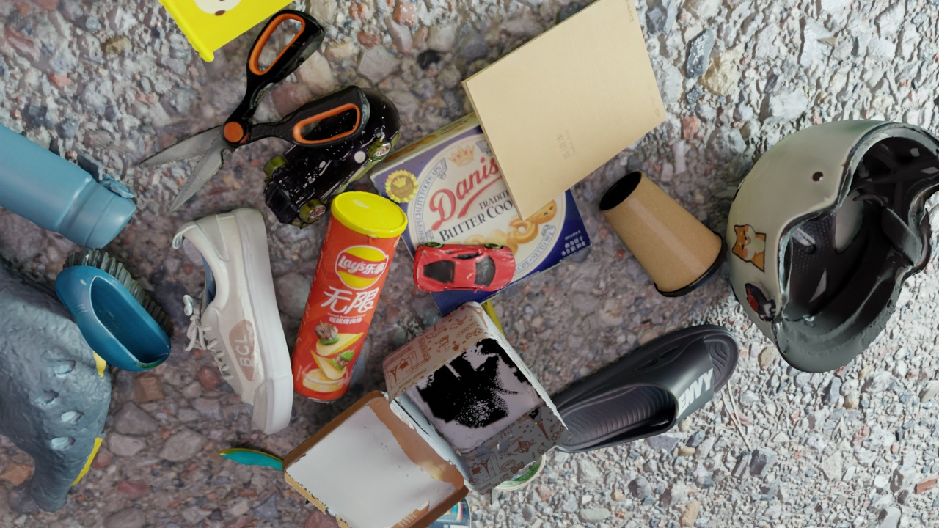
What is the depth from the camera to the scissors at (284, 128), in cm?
62.5
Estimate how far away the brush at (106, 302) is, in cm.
63.0
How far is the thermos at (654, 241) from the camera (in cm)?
73.9
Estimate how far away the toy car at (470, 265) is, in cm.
68.1
